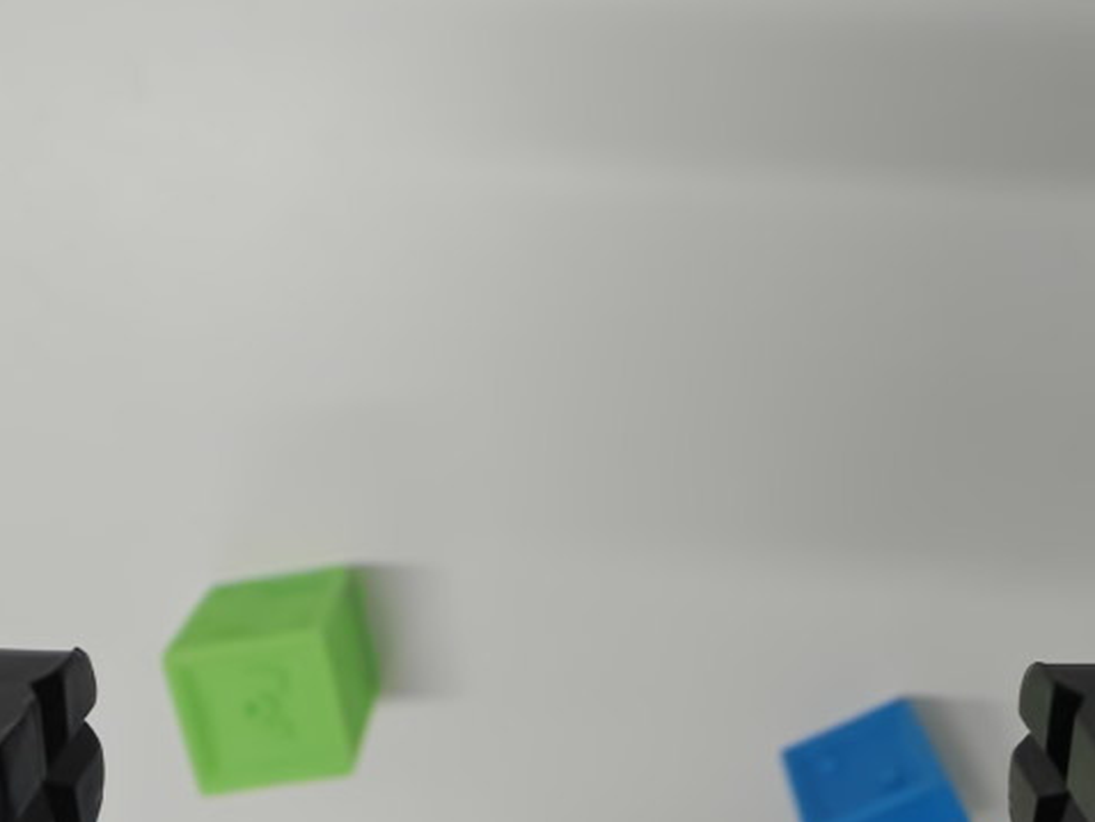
To grasp the green cube seen at (269, 676), the gripper must open about 7.6 cm.
As far as I can tell, the blue cube seen at (889, 818) is 40.5 cm from the camera.
Going straight from the green cube seen at (269, 676) to the plain white tabletop seen at (564, 241) covers 17.7 cm.
